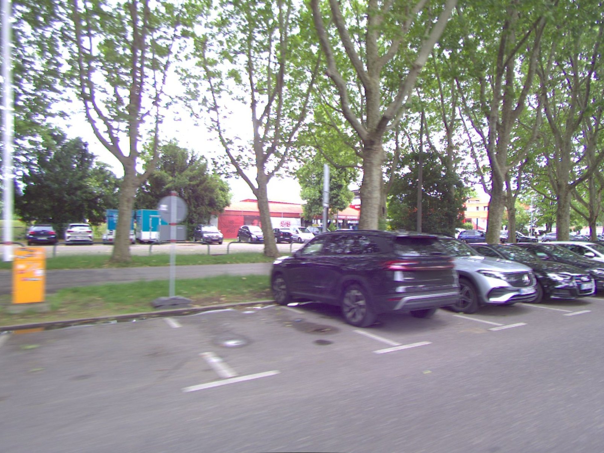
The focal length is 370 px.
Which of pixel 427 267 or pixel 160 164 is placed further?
pixel 160 164

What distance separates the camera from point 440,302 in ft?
20.6

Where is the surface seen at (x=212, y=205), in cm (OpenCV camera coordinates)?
(-908, -202, 3788)

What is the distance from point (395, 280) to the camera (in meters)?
5.87

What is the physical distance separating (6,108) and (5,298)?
402 centimetres

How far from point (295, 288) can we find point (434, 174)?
19057mm

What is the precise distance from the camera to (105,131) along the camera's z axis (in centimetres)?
1600

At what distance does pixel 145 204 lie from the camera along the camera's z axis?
34078mm

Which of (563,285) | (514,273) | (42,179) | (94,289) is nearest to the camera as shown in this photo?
(514,273)

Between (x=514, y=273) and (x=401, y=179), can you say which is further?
(x=401, y=179)

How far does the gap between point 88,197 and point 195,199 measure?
9.22 meters

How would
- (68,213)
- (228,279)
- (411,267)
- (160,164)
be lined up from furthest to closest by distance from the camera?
(160,164)
(68,213)
(228,279)
(411,267)

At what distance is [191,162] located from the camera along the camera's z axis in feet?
121

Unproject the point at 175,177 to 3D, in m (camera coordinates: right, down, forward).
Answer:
(-11.47, -4.29, 33.76)

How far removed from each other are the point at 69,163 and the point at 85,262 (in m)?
19.4

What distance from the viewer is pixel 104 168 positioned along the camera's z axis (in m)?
31.2

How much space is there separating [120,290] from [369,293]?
21.2 feet

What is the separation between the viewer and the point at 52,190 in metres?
29.5

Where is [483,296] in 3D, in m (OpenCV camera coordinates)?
(3.56, 1.32, 7.27)

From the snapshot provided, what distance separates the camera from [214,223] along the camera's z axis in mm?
40632

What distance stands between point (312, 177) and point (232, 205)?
1039 centimetres

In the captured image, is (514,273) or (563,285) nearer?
(514,273)

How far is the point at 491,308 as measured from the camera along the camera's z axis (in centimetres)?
771
